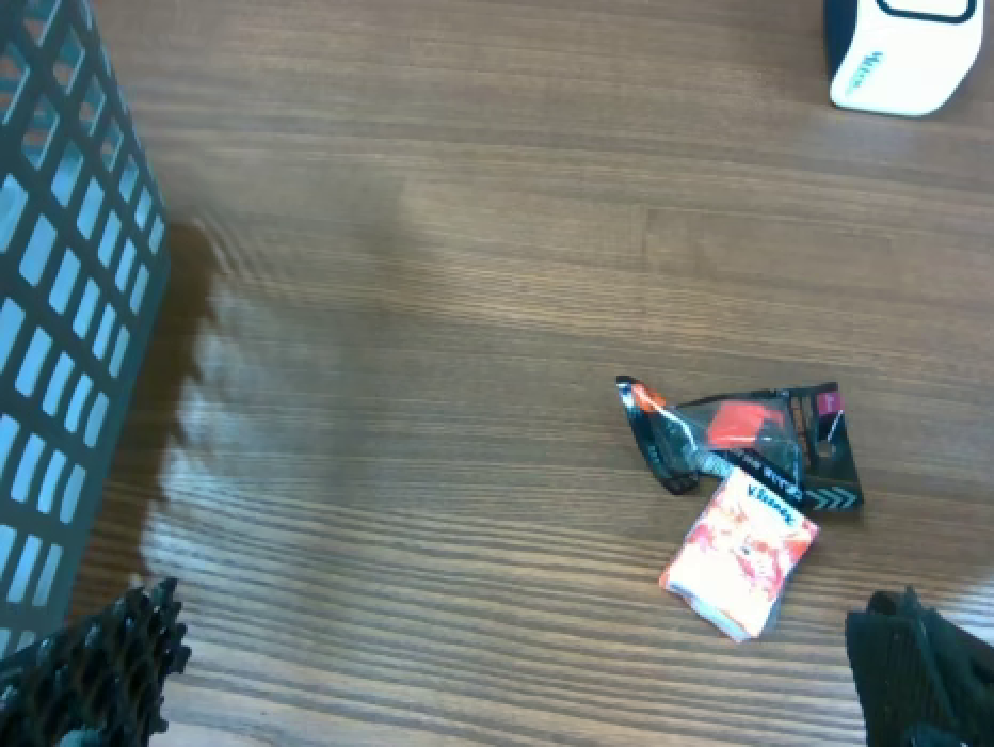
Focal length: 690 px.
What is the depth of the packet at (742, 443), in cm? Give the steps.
Real size ~ 12.5 cm
Edge pixels: (636, 439), (849, 448)
Apparent size = sqrt((849 - 636)**2 + (448 - 439)**2) = 213 px
Distance = focal length * real size / apparent size = 690 * 12.5 / 213 = 40.5 cm
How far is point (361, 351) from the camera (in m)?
0.41
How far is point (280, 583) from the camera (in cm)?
35.6
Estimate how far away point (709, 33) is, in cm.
53.9
